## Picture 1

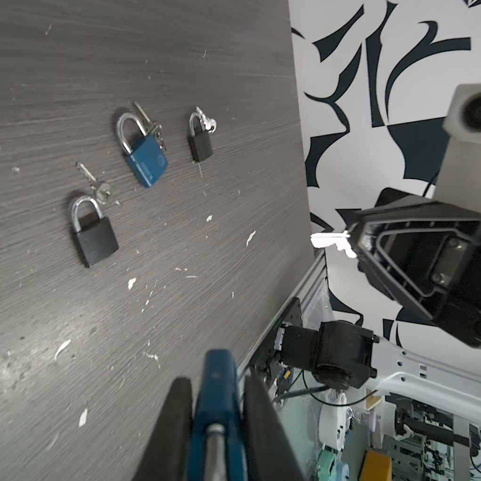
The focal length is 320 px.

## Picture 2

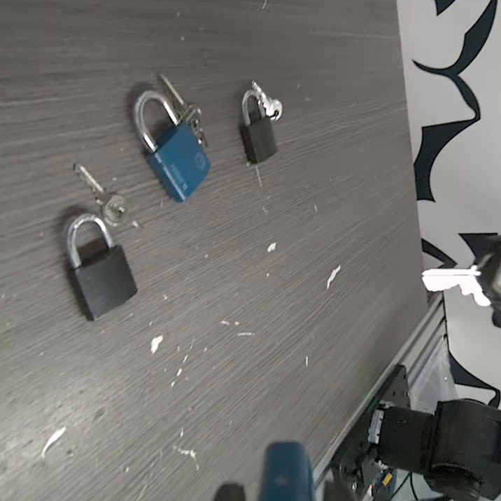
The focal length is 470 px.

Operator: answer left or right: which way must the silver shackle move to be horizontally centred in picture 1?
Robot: right
